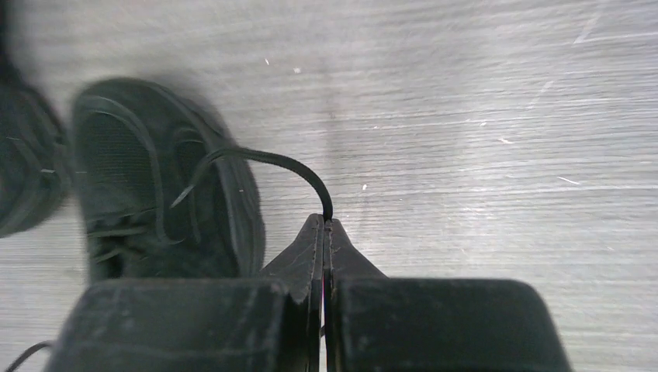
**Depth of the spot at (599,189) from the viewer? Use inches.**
approx. 8.3 inches

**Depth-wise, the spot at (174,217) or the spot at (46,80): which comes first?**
the spot at (174,217)

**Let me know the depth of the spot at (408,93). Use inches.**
approx. 8.5 inches

